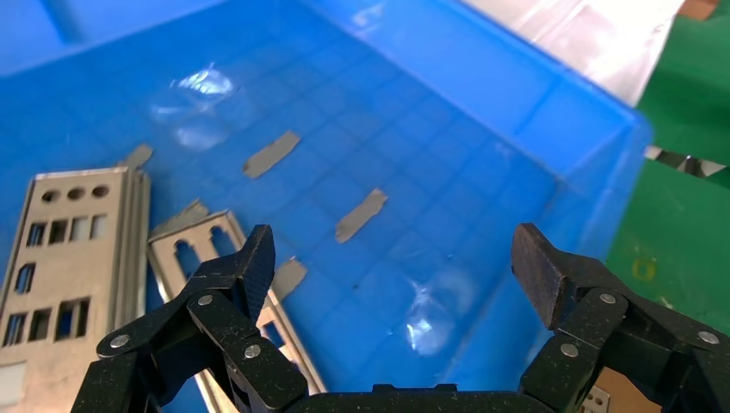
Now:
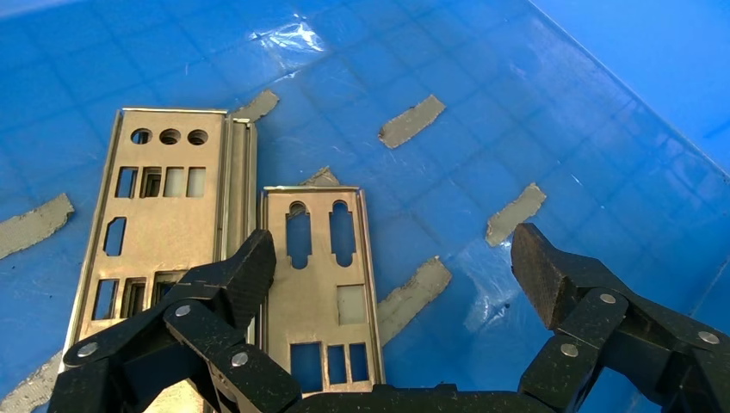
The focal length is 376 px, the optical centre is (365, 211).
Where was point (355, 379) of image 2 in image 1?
hidden
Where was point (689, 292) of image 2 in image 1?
[505, 254]
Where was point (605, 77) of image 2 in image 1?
[436, 99]
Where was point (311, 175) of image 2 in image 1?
[184, 208]
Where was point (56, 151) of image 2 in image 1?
out of view
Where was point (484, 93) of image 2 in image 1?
[334, 123]
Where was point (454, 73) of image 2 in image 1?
[309, 111]
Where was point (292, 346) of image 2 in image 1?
hidden
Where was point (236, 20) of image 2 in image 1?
[114, 91]
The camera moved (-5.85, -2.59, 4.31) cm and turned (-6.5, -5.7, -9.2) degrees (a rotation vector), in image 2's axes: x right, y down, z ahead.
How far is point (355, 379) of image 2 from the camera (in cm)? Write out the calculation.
Match in image 1: hidden, so can't triangulate
Depth: about 15.7 cm
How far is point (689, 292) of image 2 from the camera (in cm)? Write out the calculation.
Match in image 1: (505, 254)
Lens distortion: small
Corrected for the turn = (505, 254) rotated by (6.5, 5.7, 9.2) degrees = (542, 238)
Disparity in x = 542 - 689 = -147 px
Pixels from centre = 542 - 365 = 177 px
Depth = (focal length * move right - pixels from centre * move ahead) / disparity = (376 * (-5.85) - 177 * 4.31) / (-147) = (-2199.6 - 762.87) / (-147) = -2962.47 / (-147) = 20.2 cm
